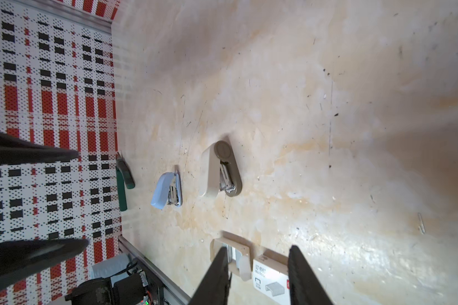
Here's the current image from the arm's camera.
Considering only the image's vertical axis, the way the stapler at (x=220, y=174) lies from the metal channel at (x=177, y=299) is up.
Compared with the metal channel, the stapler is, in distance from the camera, closer.
